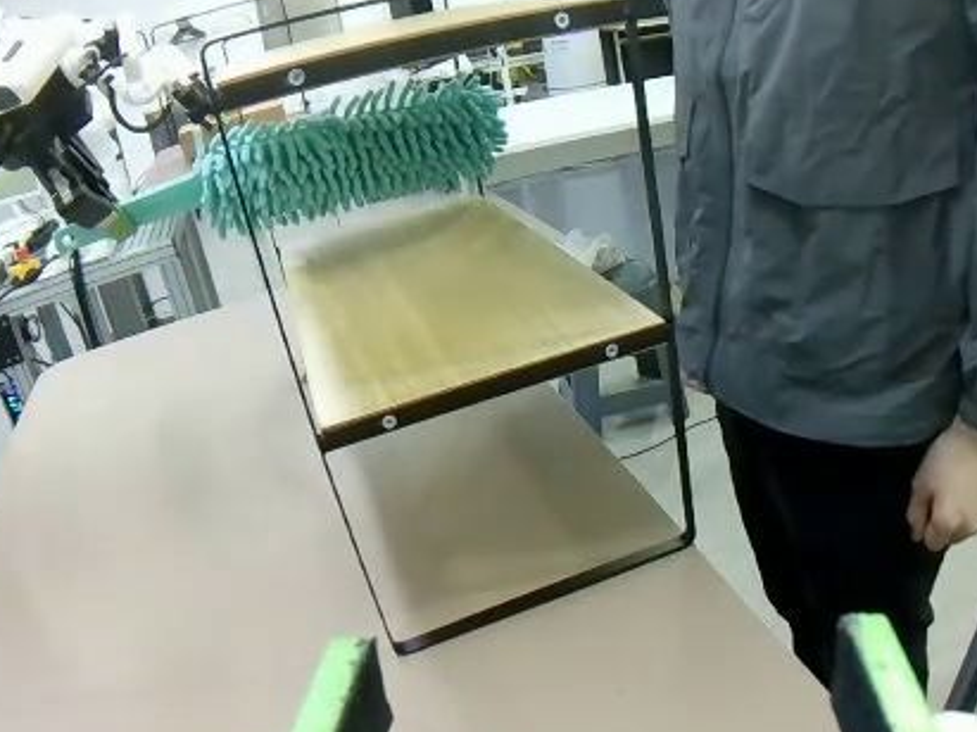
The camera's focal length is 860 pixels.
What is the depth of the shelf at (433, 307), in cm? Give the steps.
Actual span ≈ 19.8 cm
Endpoints: (301, 350), (577, 262)
Apparent span = √((577 − 301)² + (350 − 262)²) = 290 px
Depth = focal length × actual span / apparent span = 860 × 19.8 / 290 = 58.7 cm
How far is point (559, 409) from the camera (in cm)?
75.0
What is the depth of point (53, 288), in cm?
207.1
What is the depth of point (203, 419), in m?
0.84
